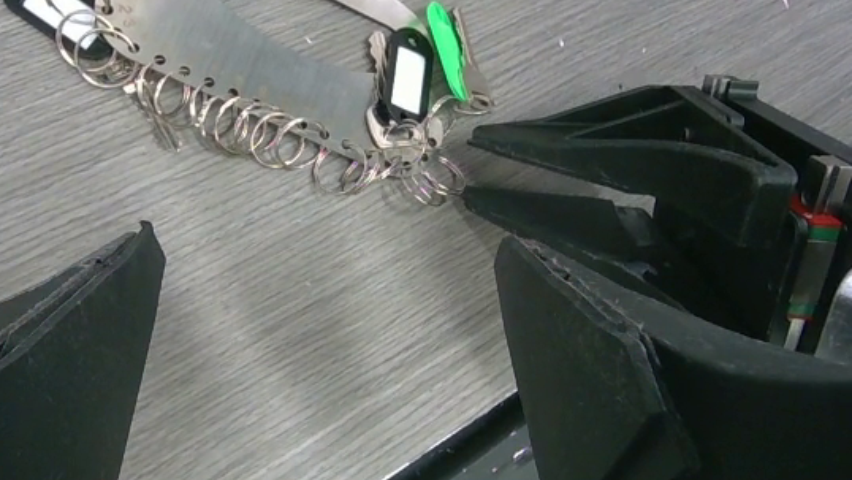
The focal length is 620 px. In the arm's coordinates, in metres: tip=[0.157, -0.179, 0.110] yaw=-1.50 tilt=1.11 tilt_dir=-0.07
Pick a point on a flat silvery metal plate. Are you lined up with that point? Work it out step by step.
Flat silvery metal plate: pixel (235, 48)
Spot straight below the gripper: (266, 276)
Error right in the image ≈ -0.017 m
Error up in the image ≈ 0.089 m
Image right, in the arm's axes = (cos(yaw), sin(yaw)) = (cos(-1.50), sin(-1.50)) = (0.071, -0.997)
Image up, in the arm's axes = (-sin(yaw), cos(yaw)) = (0.997, 0.071)
Move = error right * image right + error up * image up = -0.017 * (0.071, -0.997) + 0.089 * (0.997, 0.071) = (0.088, 0.023) m
New position = tip + move = (0.157, -0.179) + (0.088, 0.023) = (0.245, -0.156) m
Distance to move = sqrt(0.088^2 + 0.023^2) = 0.091 m
Lined up (within 0.02 m)? 0.091 >= 0.02, so no
